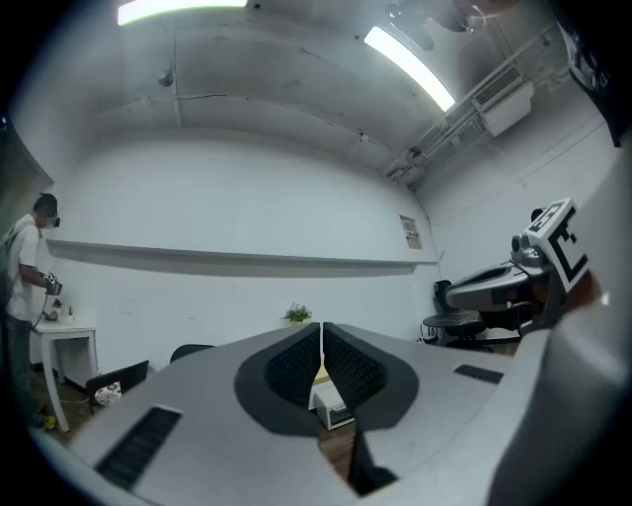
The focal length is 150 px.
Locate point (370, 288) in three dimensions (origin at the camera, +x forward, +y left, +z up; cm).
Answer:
(162.6, -58.4, -43.6)

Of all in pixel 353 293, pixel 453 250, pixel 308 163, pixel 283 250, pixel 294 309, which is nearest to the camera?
pixel 294 309

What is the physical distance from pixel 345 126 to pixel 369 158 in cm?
73.0

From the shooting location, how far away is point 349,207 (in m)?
1.699

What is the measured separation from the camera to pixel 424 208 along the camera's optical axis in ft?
8.298

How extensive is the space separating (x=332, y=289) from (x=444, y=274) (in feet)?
6.754

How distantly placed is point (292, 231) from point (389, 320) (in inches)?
58.39

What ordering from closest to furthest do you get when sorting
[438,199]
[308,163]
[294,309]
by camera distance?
[294,309] < [308,163] < [438,199]

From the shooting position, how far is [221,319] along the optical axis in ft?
3.229

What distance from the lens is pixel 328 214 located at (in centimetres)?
153.5

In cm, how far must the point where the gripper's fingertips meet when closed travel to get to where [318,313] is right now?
130.9

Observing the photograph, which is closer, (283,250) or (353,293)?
(283,250)

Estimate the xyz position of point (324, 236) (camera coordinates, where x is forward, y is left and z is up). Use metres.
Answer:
(1.422, -0.045, 0.128)

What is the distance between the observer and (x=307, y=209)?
1.460m

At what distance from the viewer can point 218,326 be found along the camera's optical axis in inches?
37.68

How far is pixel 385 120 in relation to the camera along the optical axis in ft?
4.990

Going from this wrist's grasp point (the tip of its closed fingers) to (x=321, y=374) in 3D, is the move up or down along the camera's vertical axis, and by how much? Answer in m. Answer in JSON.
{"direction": "down", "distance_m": 0.573}

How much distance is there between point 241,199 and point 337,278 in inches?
47.18

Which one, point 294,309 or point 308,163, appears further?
point 308,163

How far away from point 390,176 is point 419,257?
1.507m

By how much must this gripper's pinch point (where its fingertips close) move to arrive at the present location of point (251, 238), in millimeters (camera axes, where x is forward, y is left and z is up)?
(1033, 561, 145)

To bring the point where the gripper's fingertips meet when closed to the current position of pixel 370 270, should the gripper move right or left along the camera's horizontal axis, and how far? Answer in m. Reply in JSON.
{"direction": "right", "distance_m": 0.601}

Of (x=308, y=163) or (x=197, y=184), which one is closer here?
(x=197, y=184)

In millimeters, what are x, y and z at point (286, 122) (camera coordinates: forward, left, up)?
(1511, 411, 1605)

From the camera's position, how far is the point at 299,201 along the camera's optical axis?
4.778 ft

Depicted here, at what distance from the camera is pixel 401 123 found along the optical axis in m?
1.533

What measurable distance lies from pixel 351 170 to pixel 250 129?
1.496m
